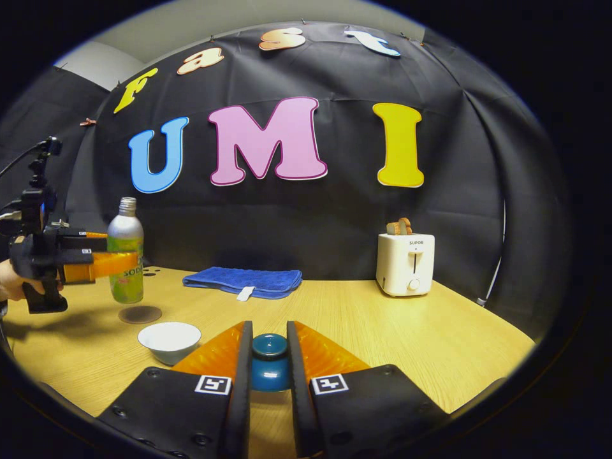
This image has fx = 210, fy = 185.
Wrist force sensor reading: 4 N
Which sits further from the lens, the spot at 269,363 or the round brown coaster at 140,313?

The round brown coaster.

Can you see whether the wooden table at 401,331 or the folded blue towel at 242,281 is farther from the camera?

The folded blue towel.

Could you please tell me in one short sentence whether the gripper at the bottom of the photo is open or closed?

The gripper is partly open, with its jaws around a blue object.

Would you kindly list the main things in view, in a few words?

Bottle, towel, toaster, white bowl, blue object, coaster, letters, grippers.

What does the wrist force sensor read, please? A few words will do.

It reads 4 N.

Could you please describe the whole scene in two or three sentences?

A light wooden table stands in front of a black cloth backdrop decorated with colourful letters. On it are a green and silver bottle, a blue towel, a white toaster and a small white bowl. A gripper with orange fingers has a blue object between its jaws, and another gripper is at the bottle on the left.

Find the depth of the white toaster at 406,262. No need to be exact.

~0.41 meters.

